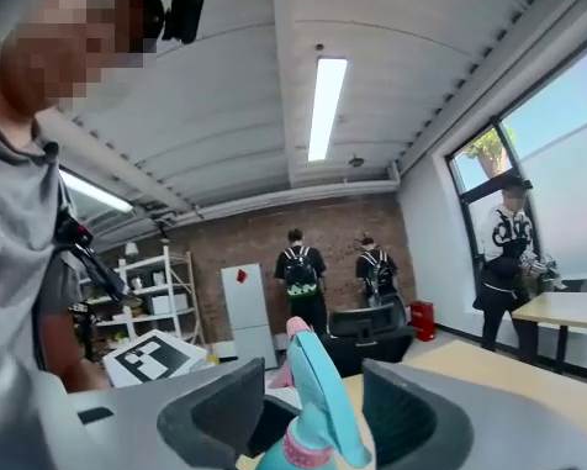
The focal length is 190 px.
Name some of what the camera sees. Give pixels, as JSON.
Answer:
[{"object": "pink collar", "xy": [305, 450]}]

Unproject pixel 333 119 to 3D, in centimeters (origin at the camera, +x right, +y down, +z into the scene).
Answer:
(32.9, -103.4, 154.7)

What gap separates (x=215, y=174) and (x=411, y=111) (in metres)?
2.680

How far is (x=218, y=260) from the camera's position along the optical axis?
3.087m

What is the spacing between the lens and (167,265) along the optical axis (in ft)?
7.904

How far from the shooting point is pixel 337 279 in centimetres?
294.5

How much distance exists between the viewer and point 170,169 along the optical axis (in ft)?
7.538

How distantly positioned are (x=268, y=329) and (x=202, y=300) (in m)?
1.430

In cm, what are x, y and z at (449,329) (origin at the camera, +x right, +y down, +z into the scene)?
(237.3, 136.6, 203.2)

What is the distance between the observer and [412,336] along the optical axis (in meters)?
0.687

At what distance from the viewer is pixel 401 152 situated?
2.657 metres

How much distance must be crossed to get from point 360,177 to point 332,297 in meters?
2.225

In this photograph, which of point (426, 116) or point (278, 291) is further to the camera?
point (278, 291)

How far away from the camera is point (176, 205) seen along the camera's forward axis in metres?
2.923

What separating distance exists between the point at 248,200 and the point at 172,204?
1251 millimetres

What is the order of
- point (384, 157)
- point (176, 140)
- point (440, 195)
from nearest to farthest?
point (176, 140), point (440, 195), point (384, 157)

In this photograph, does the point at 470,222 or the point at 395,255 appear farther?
the point at 395,255

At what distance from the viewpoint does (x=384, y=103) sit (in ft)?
5.703
